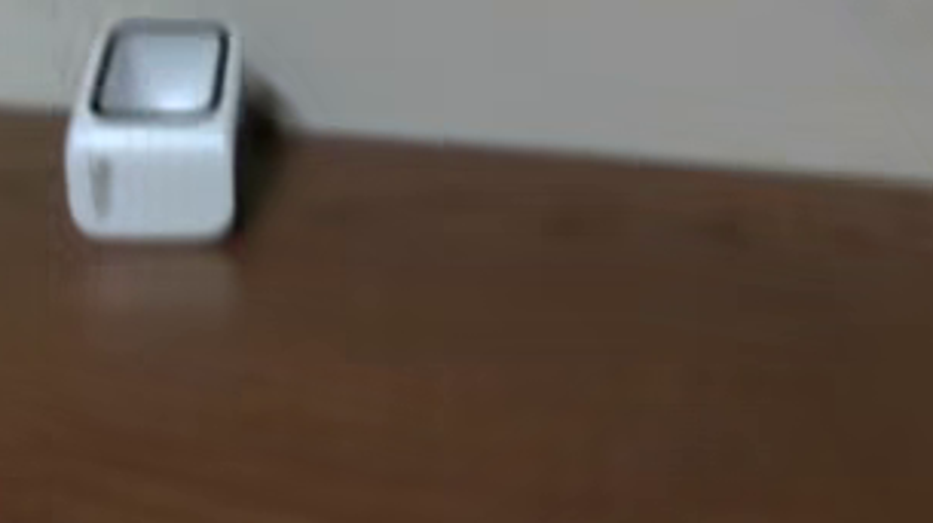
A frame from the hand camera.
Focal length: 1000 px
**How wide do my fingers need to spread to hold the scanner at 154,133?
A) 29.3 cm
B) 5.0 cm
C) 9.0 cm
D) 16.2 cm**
C)

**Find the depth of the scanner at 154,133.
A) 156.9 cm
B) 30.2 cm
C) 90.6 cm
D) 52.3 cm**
D)

